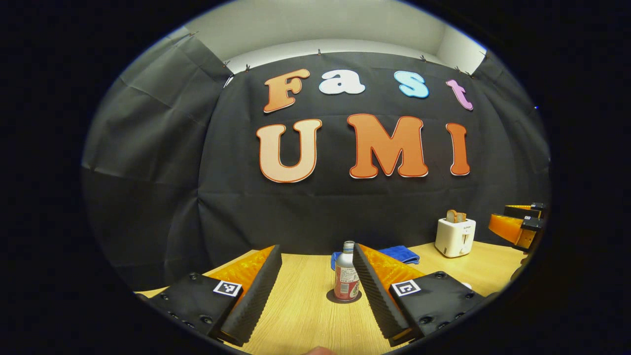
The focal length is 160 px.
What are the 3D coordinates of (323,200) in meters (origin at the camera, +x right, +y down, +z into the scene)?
(0.034, 0.093, 0.640)

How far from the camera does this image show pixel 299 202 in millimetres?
648

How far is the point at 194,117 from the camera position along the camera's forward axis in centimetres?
61.0

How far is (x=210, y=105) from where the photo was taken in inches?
27.88

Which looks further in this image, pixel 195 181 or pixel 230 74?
pixel 230 74

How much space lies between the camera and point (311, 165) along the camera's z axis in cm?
65.0

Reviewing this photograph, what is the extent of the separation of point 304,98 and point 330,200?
1.870 feet

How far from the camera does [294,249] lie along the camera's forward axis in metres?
0.65

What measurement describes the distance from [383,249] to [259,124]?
0.91 m

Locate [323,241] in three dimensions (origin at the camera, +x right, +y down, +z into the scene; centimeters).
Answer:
(3.4, 30.3, 63.9)

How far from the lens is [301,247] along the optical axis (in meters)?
0.65

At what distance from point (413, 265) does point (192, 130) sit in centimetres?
121.9

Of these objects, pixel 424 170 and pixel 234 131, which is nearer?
pixel 424 170

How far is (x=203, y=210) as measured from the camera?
627 mm

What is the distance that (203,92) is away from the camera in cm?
63.8

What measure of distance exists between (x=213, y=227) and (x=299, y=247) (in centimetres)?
43.6

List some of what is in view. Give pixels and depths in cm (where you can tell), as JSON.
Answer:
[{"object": "silver water bottle", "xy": [346, 276]}, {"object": "dark round coaster", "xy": [333, 299], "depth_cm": 28.8}]

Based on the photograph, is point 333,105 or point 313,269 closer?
point 313,269
